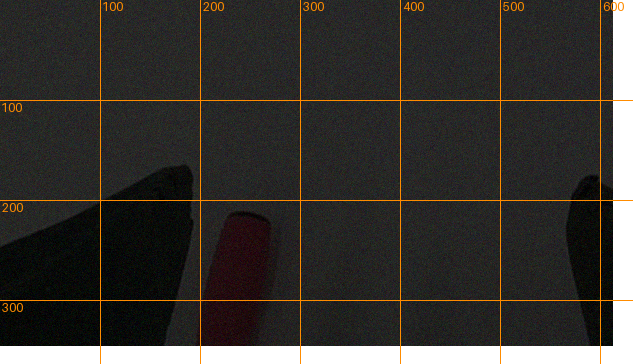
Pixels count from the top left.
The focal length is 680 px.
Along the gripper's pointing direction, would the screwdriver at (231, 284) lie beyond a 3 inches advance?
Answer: no
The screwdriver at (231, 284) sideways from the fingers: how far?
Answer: It's 2.3 inches left.
